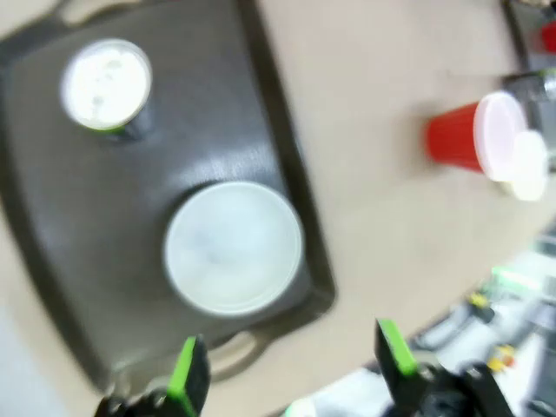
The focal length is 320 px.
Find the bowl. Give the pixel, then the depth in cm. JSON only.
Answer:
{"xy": [233, 248], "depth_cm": 29.8}

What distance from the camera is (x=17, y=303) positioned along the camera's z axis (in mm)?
231

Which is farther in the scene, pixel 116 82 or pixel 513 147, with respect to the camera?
pixel 513 147

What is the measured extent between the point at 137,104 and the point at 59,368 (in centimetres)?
29.9

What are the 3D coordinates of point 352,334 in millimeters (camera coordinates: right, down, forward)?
(111, 163, 403)

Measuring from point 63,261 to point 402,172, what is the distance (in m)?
0.40

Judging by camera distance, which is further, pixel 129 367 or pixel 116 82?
pixel 129 367

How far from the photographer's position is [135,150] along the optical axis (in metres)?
0.26

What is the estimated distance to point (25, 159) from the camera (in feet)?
0.72

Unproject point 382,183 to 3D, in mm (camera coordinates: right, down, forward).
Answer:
(139, -40, 376)

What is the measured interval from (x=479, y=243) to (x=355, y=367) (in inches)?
12.51

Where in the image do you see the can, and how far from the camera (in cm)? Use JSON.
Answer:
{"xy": [107, 87], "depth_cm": 13.0}

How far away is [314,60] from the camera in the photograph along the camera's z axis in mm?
310

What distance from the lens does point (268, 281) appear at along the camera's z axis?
314 mm

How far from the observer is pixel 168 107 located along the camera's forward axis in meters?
0.26

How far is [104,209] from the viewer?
0.26 m

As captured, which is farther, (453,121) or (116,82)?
(453,121)

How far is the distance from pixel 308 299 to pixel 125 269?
0.20 metres

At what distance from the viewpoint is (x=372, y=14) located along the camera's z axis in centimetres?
32.8
